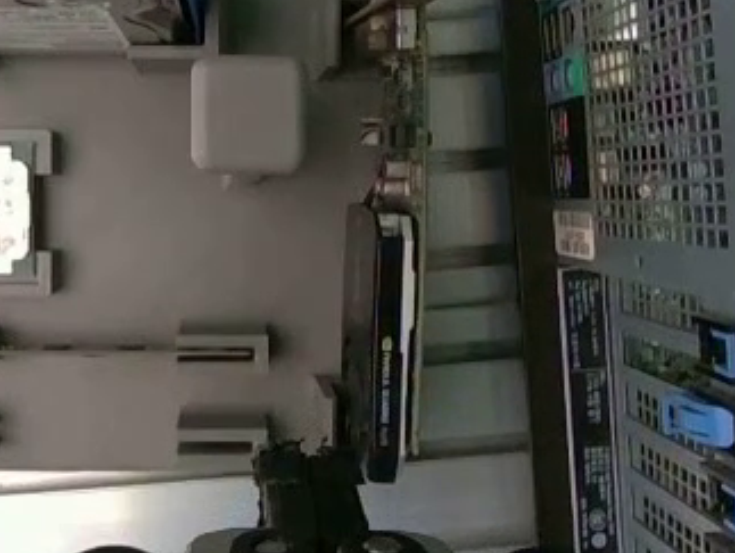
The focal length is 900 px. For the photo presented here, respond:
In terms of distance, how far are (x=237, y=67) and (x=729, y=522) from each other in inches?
6.92

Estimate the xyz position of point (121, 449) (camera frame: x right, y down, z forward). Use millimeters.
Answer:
(-100, 70, 361)

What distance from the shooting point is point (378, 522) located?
38.4 centimetres

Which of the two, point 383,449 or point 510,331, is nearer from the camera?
point 383,449

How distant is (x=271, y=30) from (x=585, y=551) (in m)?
0.243

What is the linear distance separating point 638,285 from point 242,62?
0.173 m

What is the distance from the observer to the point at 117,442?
1.182ft

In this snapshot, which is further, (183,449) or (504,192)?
(504,192)

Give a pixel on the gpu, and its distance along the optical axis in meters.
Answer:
[390, 308], 0.294 meters

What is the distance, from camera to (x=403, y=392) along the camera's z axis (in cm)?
29.9

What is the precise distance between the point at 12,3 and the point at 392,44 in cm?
12.0

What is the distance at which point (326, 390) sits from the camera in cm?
34.6

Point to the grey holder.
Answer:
[112,262]

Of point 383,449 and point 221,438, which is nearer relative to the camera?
point 383,449

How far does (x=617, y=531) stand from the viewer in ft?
1.234

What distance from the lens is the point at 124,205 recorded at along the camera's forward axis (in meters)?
0.352

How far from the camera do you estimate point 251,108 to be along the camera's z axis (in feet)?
0.718

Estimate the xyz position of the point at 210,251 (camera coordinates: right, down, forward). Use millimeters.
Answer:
(-64, -10, 359)

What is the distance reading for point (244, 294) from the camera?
362mm
